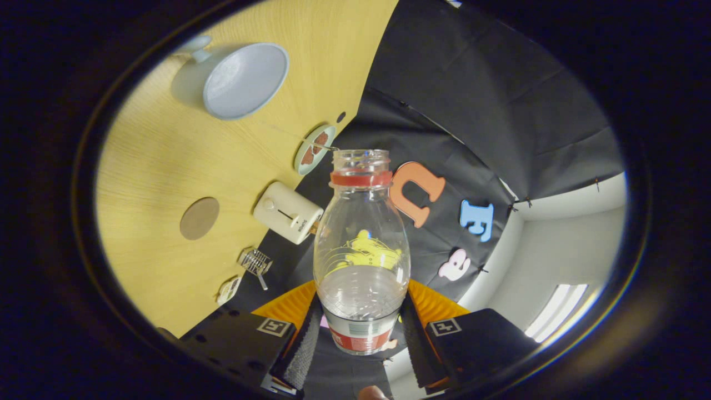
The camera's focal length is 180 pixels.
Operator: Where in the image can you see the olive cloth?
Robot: The camera can't see the olive cloth from here.
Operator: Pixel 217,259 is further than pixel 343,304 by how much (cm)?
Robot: My estimate is 34.6 cm.
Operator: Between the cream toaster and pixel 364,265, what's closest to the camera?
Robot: Going with pixel 364,265.
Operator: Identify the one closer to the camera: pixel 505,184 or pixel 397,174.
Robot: Pixel 397,174 is nearer.
